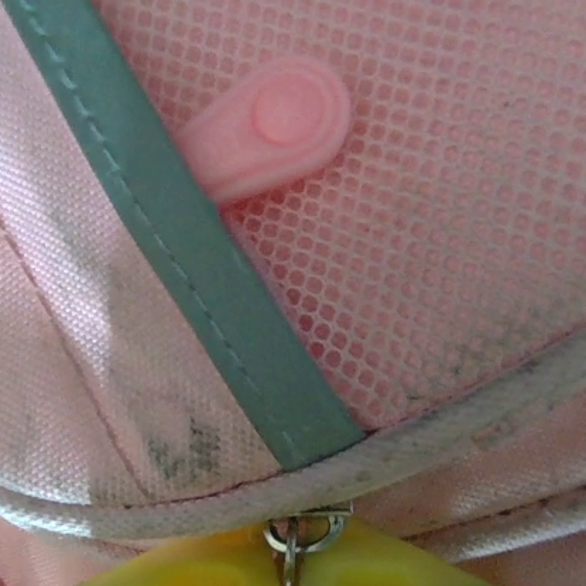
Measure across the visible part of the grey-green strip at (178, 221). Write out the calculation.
Real size ≈ 1.1 cm
Edges: (138, 247), (211, 201)
Apparent size = √((211 - 138)² + (247 - 201)²) = 86 px
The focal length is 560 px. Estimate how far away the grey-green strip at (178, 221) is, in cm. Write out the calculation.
Distance from the camera = focal length · real size / apparent size = 560 · 1.1 / 86 = 7.2 cm
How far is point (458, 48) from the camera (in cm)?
6.1
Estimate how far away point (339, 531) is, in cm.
7.5
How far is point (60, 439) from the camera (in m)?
0.07
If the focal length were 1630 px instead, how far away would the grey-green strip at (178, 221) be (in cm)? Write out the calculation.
Distance from the camera = focal length · real size / apparent size = 1630 · 1.1 / 86 = 20.8 cm
